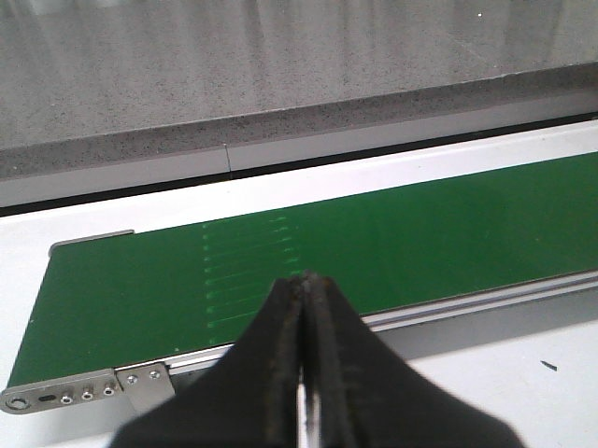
Given pixel <583, 128> and pixel <157, 385>, return the one farther from the camera.
Answer:
pixel <583, 128>
Tell me how far into the scene pixel <177, 130> sits, measured from the camera. Use inches. Round it.
Answer:
22
Range to pixel <149, 328>? Use inches. Round it.
Answer:
14
Which has more distance from the camera: pixel <445, 409> or pixel <234, 296>?
Answer:
pixel <234, 296>
What's the distance to pixel <58, 260> from the camera position? Use inches. Round it.
Answer:
17
how far between pixel <234, 296> and pixel <445, 409>
Use inches. Round it.
Answer:
13
distance pixel <149, 328> and pixel <58, 260>
Use inches. Round it.
Answer:
5
